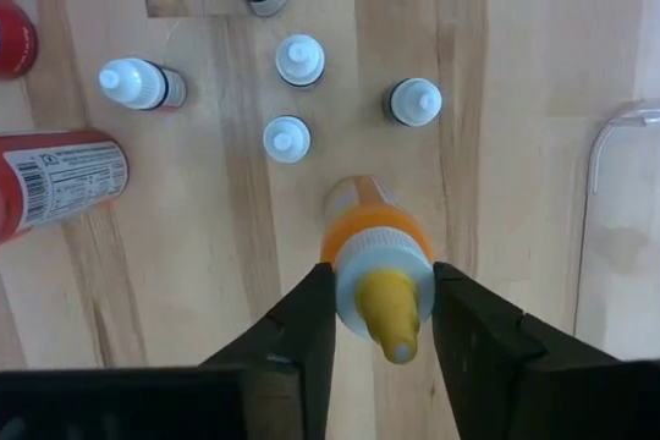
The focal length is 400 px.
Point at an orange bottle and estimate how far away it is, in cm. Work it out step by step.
Location: (377, 252)
Edges: (336, 273), (431, 266)
Apparent size = √((431 − 336)² + (273 − 266)²) = 95 px
Actual size ≈ 2.3 cm
Distance from the camera = focal length × actual size ÷ apparent size = 400 × 2.3 ÷ 95 = 9.7 cm
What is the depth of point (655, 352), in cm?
22.6
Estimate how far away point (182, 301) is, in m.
0.195
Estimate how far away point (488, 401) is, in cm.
7.6
